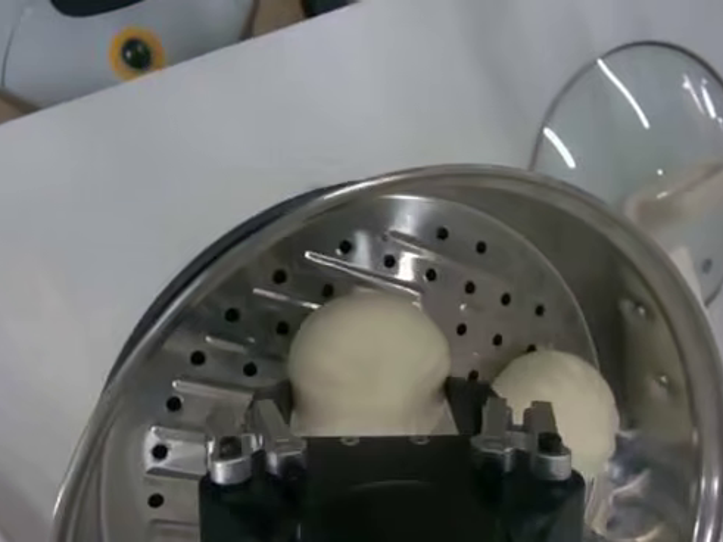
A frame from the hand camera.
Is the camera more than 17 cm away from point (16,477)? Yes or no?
Yes.
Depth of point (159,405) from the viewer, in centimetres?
21.4 cm.
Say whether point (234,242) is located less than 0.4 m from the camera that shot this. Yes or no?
Yes.
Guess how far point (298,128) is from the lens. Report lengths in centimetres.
37.7 cm.
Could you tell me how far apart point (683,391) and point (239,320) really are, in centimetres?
22.2 cm.
